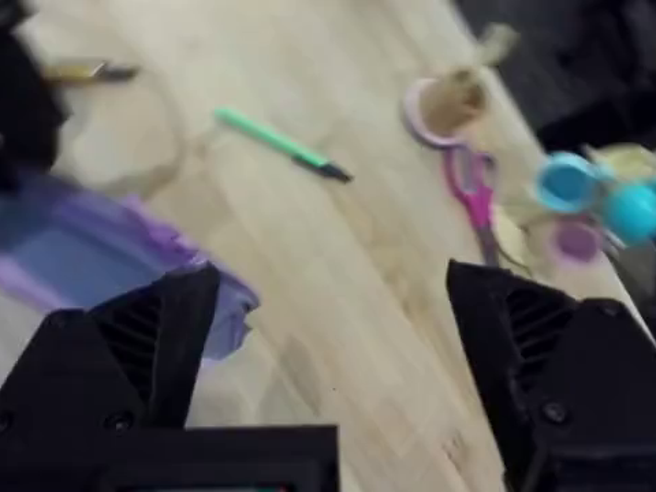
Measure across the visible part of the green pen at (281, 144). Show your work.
Real span ≈ 14.6 cm
Endpoints: (215, 110), (350, 180)
Span in pixels = √((350 − 215)² + (180 − 110)²) = 152 px
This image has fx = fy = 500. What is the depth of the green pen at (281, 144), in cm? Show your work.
Depth = focal length × real span ÷ span in pixels = 500 × 14.6 ÷ 152 = 48.0 cm
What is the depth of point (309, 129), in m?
0.505
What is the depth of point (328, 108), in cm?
52.2
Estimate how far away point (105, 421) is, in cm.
10.6
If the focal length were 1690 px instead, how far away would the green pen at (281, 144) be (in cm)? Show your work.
Depth = focal length × real span ÷ span in pixels = 1690 × 14.6 ÷ 152 = 162.3 cm
